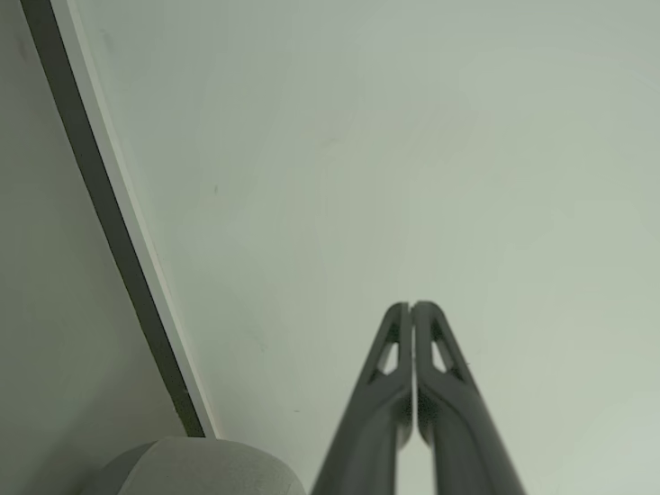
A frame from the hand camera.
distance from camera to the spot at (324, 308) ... 30.0 inches.
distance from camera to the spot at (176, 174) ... 27.4 inches.
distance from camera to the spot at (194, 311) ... 32.1 inches.
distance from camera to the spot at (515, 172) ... 23.5 inches.
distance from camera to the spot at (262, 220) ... 27.9 inches.
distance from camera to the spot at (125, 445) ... 31.2 inches.
